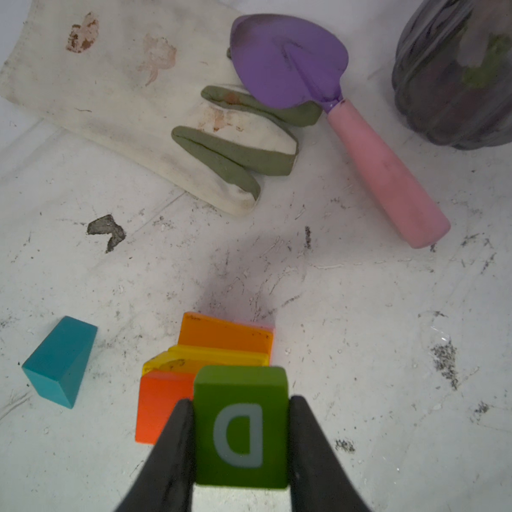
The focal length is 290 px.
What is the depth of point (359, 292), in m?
0.199
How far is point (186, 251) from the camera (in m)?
0.217
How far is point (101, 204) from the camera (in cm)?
22.9
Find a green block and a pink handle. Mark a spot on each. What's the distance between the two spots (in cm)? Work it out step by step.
Green block: pixel (241, 395), depth ≈ 8.7 cm
Pink handle: pixel (415, 214), depth ≈ 17.8 cm
Difference across the image ≈ 12.4 cm
Depth difference = 17.8 - 8.7 = 9.1 cm
Straight-line distance = sqrt(difference across the image^2 + depth difference^2) = sqrt(12.4^2 + 9.1^2) = 15.4 cm
